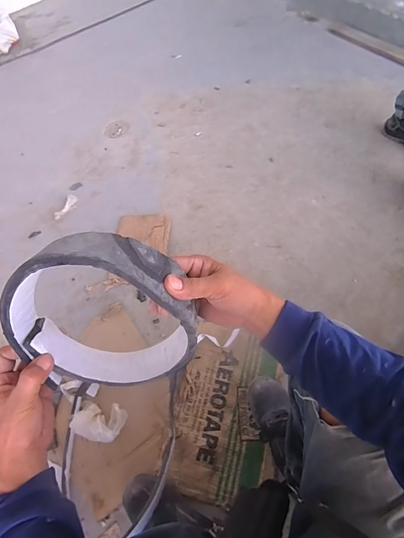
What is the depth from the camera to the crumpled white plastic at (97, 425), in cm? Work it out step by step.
Opposite edges: (69, 423), (125, 422)
Real size across the view ~ 14.5 cm
Size in pixels = sqrt((125 - 69)**2 + (423 - 422)**2) = 56 px
Focal length ~ 310 px
Distance from the camera = focal length * real size / size in pixels = 310 * 14.5 / 56 = 80.3 cm
